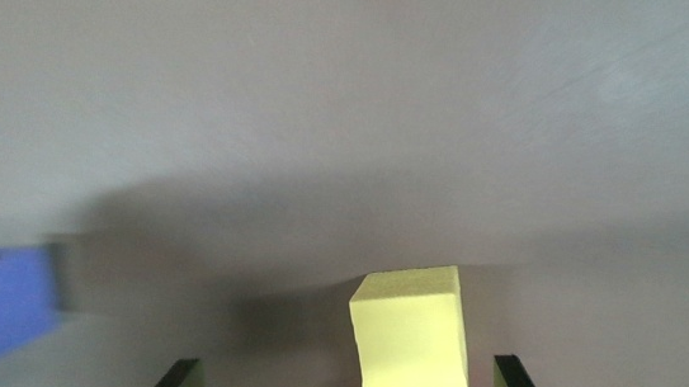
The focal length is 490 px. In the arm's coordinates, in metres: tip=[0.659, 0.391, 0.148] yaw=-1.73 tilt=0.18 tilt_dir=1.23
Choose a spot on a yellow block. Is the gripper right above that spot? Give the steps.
Yellow block: pixel (406, 312)
Spot straight below the gripper: (406, 257)
Gap right in the picture ≈ 0.007 m
Gap up in the picture ≈ -0.015 m
Picture right, in the arm's axes = (cos(yaw), sin(yaw)) = (cos(-1.73), sin(-1.73)) = (-0.159, -0.987)
Picture up, in the arm's axes = (-sin(yaw), cos(yaw)) = (0.987, -0.159)
Move = gap right * picture right + gap up * picture up = 0.007 * (-0.159, -0.987) + (-0.015) * (0.987, -0.159) = (-0.016, -0.005) m
Goal = tip + move = (0.659, 0.391) + (-0.016, -0.005) = (0.643, 0.386) m
Length of the move = sqrt((-0.016)^2 + (-0.005)^2) = 0.017 m
Lined up (within 0.02 m)? 0.017 < 0.02, so yes
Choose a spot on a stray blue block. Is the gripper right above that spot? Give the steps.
Stray blue block: pixel (14, 278)
Spot straight below the gripper: (406, 257)
Gap right in the picture ≈ -0.255 m
Gap up in the picture ≈ -0.013 m
Picture right, in the arm's axes = (cos(yaw), sin(yaw)) = (cos(-1.73), sin(-1.73)) = (-0.159, -0.987)
Picture up, in the arm's axes = (-sin(yaw), cos(yaw)) = (0.987, -0.159)
Move = gap right * picture right + gap up * picture up = -0.255 * (-0.159, -0.987) + (-0.013) * (0.987, -0.159) = (0.028, 0.254) m
Goal = tip + move = (0.659, 0.391) + (0.028, 0.254) = (0.687, 0.645) m
Length of the move = sqrt(0.028^2 + 0.254^2) = 0.256 m
Lined up (within 0.02 m)? 0.256 >= 0.02, so no
